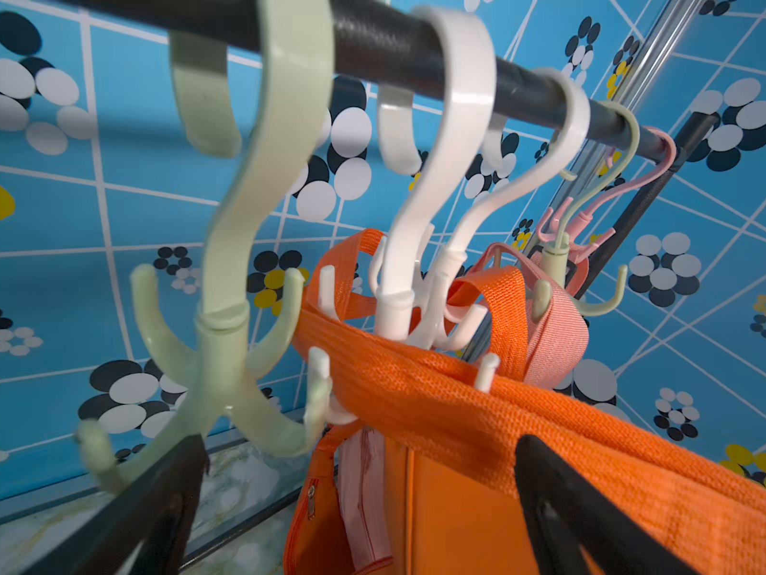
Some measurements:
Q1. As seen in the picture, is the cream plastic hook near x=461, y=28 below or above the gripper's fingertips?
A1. above

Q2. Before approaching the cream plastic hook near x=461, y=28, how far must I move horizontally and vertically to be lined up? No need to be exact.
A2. right 3 cm / up 10 cm

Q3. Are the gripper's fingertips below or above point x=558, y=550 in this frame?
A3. above

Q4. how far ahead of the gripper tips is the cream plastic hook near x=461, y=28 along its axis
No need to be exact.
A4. 3 cm

